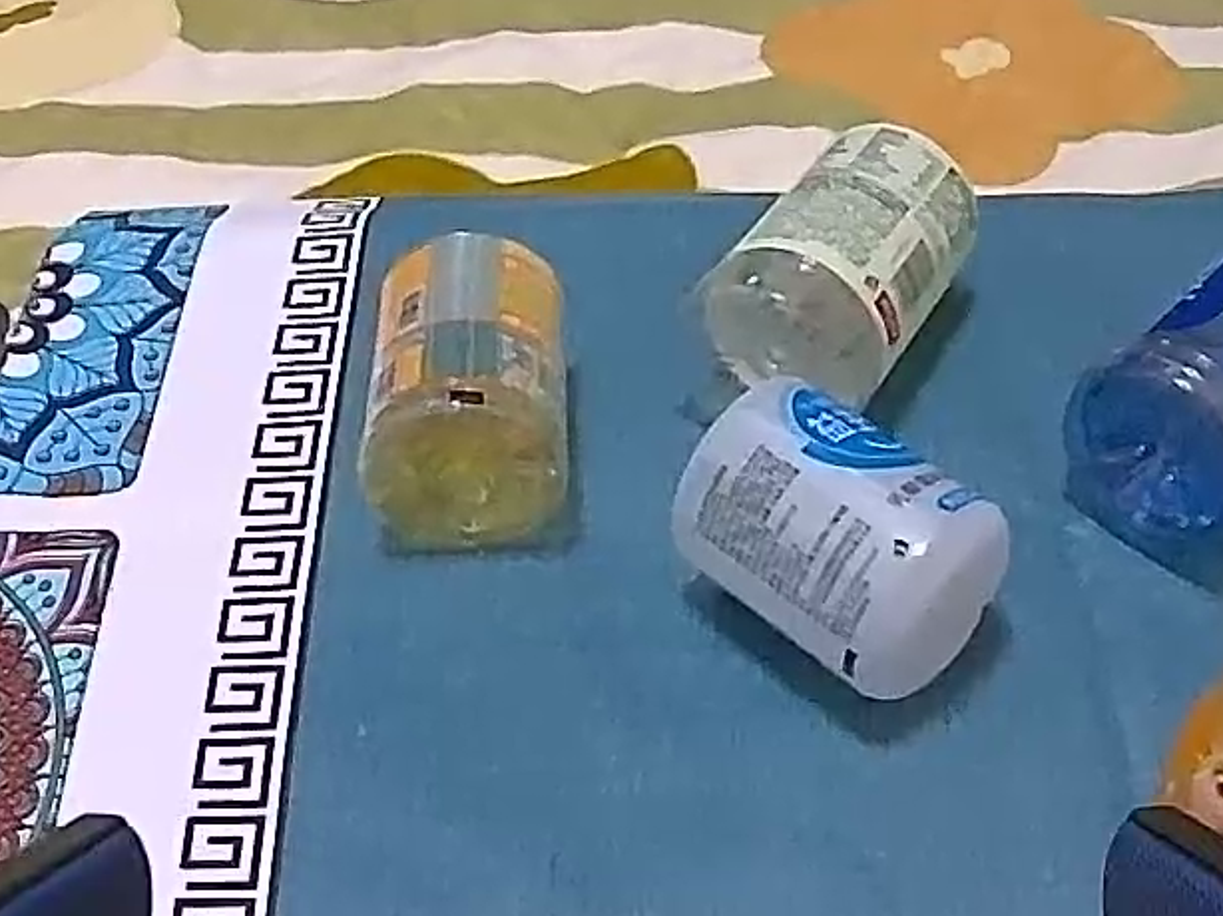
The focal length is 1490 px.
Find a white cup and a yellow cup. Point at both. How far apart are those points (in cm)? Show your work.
White cup: at (833, 542), depth: about 36.9 cm
Yellow cup: at (469, 393), depth: about 40.4 cm
Offset in the image plane: about 10.3 cm
Depth offset = 40.4 - 36.9 = 3.5 cm
Straight-line distance = sqrt(offset in the image plane^2 + depth offset^2) = sqrt(10.3^2 + 3.5^2) = 10.9 cm
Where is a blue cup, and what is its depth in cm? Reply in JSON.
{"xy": [1212, 393], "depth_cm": 39.2}
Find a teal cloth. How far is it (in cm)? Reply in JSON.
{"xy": [658, 901], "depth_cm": 36.1}
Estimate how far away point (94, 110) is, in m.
0.957
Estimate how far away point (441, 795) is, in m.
0.384
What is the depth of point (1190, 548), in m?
0.424
